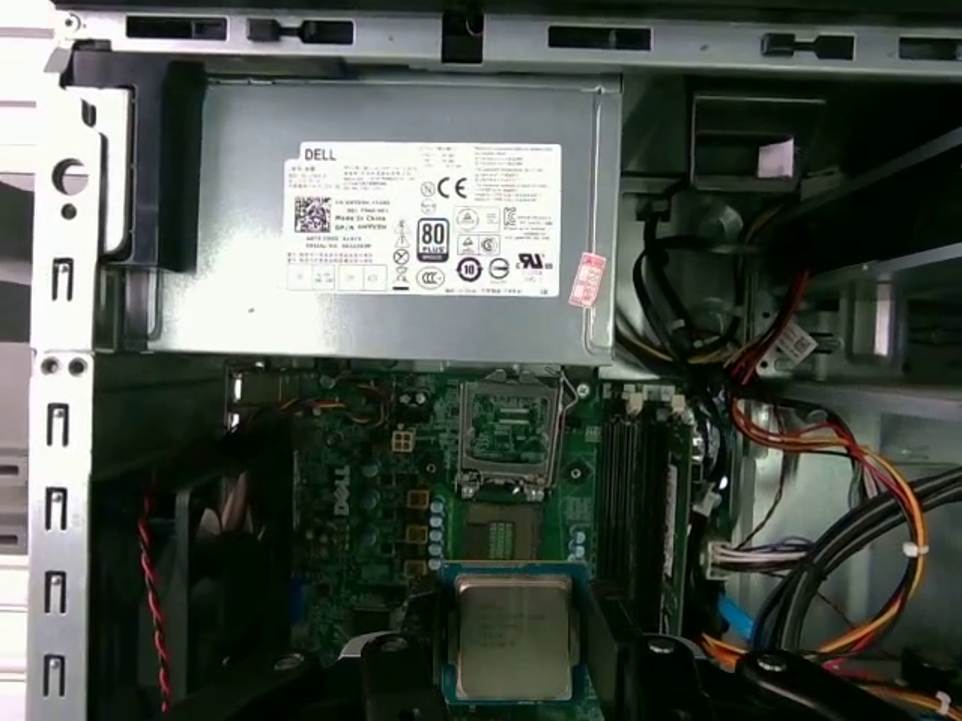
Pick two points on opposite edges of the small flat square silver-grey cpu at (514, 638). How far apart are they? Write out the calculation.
True size ≈ 2.9 cm
Edges: (459, 638), (570, 638)
Apparent size = 570 - 459 = 111 px
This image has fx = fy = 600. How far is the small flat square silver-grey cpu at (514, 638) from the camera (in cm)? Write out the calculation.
Distance = focal length × true size / apparent size = 600 × 2.9 / 111 = 15.7 cm
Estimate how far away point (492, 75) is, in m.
0.164
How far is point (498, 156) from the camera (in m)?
0.165
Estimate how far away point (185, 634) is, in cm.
16.8
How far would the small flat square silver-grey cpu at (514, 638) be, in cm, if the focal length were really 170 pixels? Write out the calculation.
Distance = focal length × true size / apparent size = 170 × 2.9 / 111 = 4.4 cm
